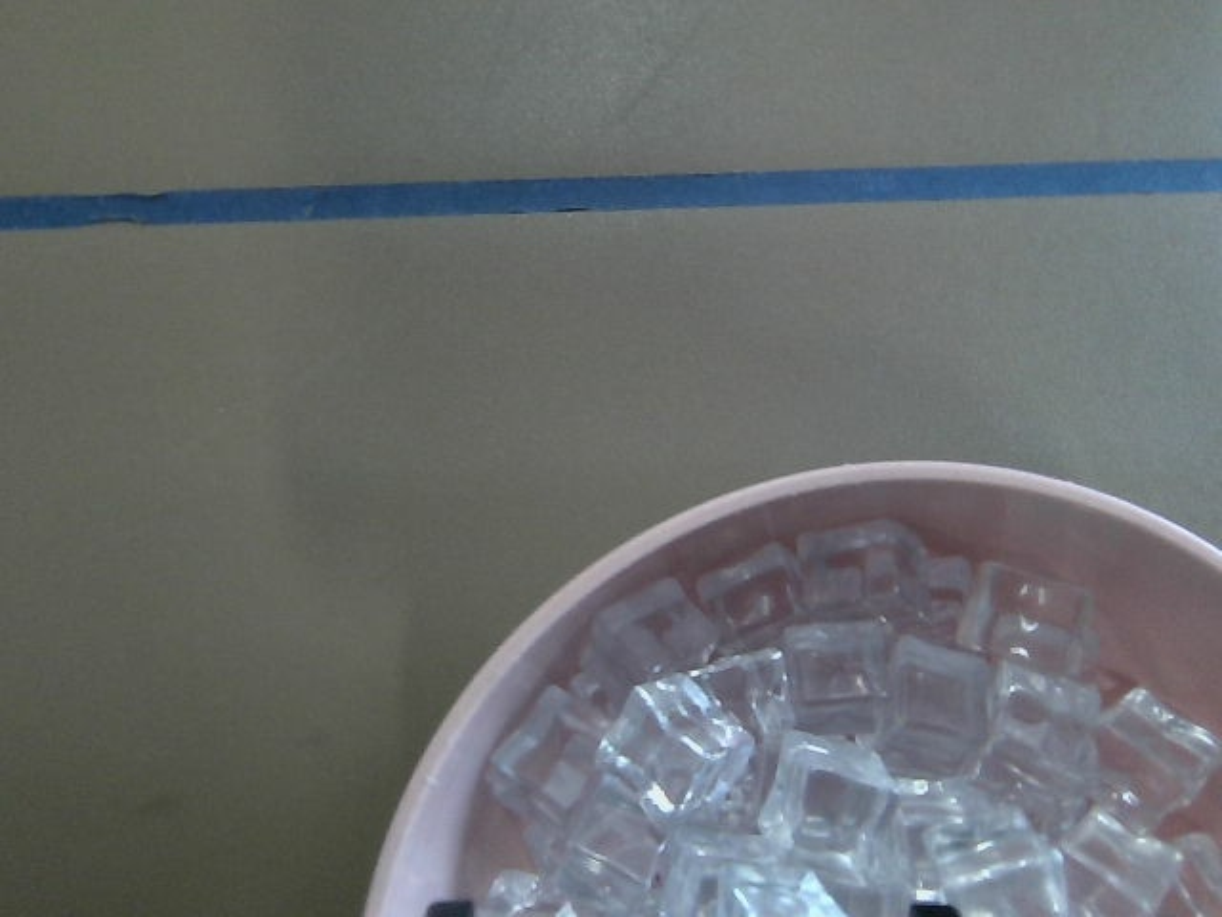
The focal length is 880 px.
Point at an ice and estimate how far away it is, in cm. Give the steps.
Pixel: (1156, 755)
Edge pixels: (1107, 808), (1179, 717)
Apparent size = √((1179 - 1107)² + (808 - 717)²) = 116 px
Actual size ≈ 2.7 cm
Depth = focal length × actual size / apparent size = 880 × 2.7 / 116 = 20.5 cm
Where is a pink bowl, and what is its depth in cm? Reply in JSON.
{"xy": [1152, 574], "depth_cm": 17.6}
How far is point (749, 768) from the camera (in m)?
0.20
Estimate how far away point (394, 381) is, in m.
0.26
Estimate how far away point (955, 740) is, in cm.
19.8
